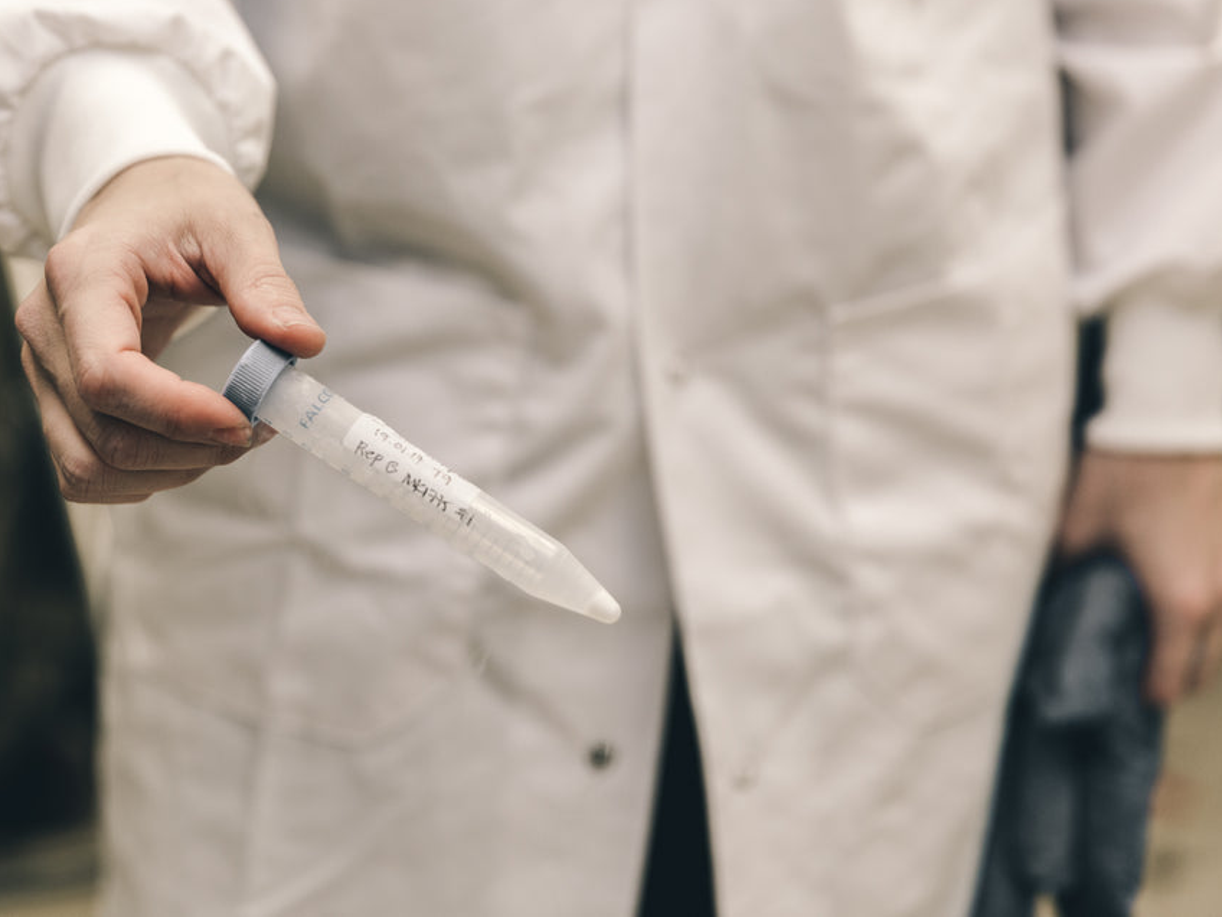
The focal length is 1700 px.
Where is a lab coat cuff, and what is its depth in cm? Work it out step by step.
Pixel: (101, 130)
Edges: (9, 173), (199, 84)
Apparent size = √((199 - 9)² + (173 - 84)²) = 210 px
True size ≈ 5.9 cm
Depth = focal length × true size / apparent size = 1700 × 5.9 / 210 = 47.8 cm
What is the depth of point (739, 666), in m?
0.584
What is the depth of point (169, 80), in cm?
49.1
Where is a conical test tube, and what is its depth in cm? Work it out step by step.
Pixel: (412, 480)
Edges: (237, 365), (617, 619)
Apparent size = √((617 - 237)² + (619 - 365)²) = 457 px
True size ≈ 11.9 cm
Depth = focal length × true size / apparent size = 1700 × 11.9 / 457 = 44.3 cm
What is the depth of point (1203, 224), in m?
0.634
